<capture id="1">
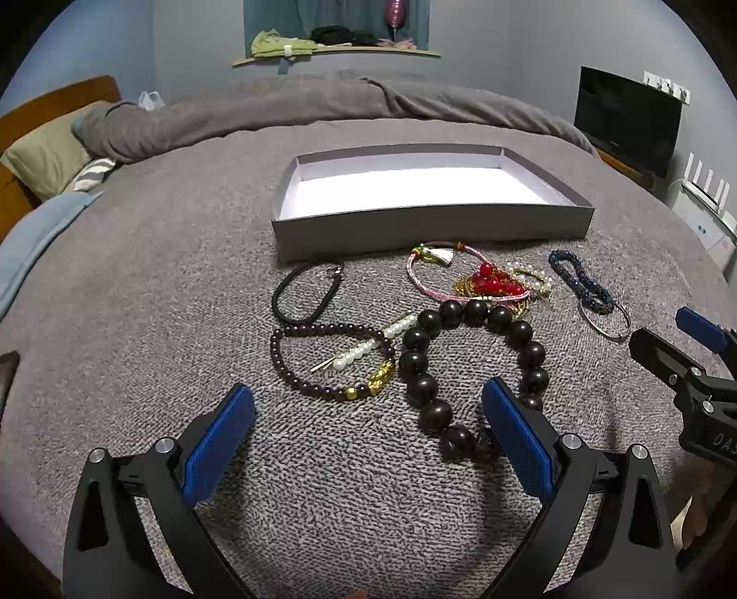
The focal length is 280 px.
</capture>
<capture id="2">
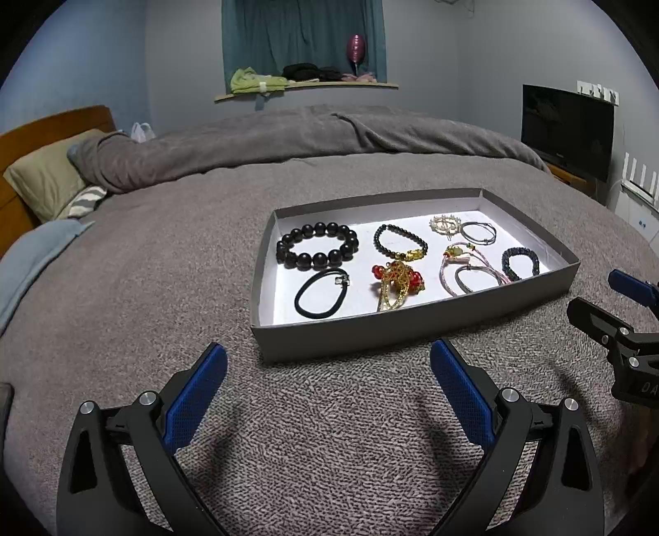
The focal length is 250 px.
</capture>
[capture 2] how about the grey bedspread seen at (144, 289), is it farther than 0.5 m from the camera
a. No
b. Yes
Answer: a. No
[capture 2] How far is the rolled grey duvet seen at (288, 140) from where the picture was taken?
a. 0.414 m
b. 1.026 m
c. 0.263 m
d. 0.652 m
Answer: d. 0.652 m
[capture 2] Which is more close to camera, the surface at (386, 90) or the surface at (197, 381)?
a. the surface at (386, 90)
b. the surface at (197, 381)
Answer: b. the surface at (197, 381)
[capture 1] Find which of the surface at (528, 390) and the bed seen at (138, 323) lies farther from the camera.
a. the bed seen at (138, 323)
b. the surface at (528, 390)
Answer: a. the bed seen at (138, 323)
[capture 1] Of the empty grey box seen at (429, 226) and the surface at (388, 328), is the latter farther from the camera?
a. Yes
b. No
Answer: b. No
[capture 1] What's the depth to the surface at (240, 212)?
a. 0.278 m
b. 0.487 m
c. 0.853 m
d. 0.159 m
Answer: a. 0.278 m
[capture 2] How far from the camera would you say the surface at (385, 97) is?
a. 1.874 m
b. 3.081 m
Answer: a. 1.874 m
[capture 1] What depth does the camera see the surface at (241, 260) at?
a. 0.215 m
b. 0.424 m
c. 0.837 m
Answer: a. 0.215 m
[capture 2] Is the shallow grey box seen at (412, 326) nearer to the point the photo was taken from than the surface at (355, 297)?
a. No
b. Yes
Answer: b. Yes
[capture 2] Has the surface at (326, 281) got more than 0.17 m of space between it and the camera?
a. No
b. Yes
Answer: b. Yes
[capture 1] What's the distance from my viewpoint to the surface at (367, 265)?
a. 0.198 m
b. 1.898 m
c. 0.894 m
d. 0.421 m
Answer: a. 0.198 m
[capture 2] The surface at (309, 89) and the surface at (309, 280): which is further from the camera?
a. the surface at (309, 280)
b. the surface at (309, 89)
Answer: b. the surface at (309, 89)
